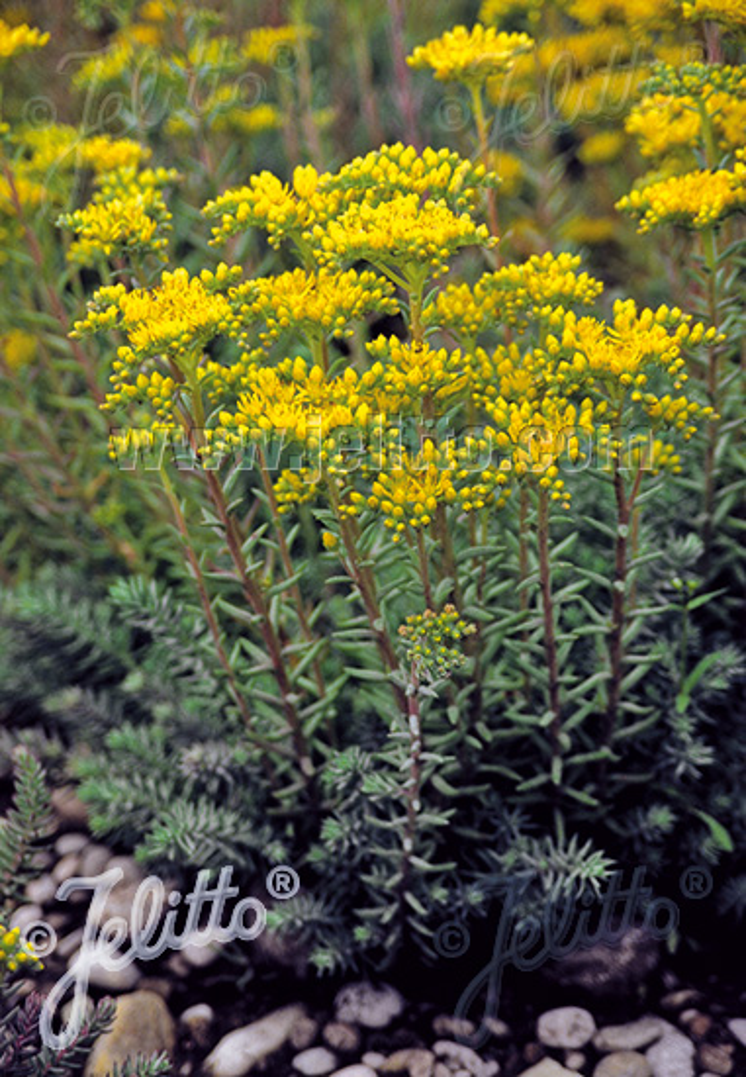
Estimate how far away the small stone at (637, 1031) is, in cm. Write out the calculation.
Edges: (594, 1045), (671, 1024)
Actual size ≈ 3.1 cm
Apparent size = √((671 - 594)² + (1045 - 1024)²) = 80 px
Focal length ≈ 2660 px
Distance from the camera = focal length · actual size / apparent size = 2660 · 3.1 / 80 = 103.1 cm
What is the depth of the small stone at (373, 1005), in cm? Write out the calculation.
Edges: (335, 999), (403, 1011)
Actual size ≈ 2.8 cm
Apparent size = √((403 - 335)² + (1011 - 999)²) = 69 px
Distance from the camera = focal length · actual size / apparent size = 2660 · 2.8 / 69 = 107.9 cm
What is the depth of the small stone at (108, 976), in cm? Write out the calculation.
Edges: (68, 965), (139, 979)
Actual size ≈ 2.9 cm
Apparent size = √((139 - 68)² + (979 - 965)²) = 72 px
Distance from the camera = focal length · actual size / apparent size = 2660 · 2.9 / 72 = 107.1 cm
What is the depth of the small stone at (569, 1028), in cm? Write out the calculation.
Edges: (536, 1028), (596, 1028)
Actual size ≈ 2.4 cm
Apparent size = 596 - 536 = 60 px
Distance from the camera = focal length · actual size / apparent size = 2660 · 2.4 / 60 = 106.4 cm
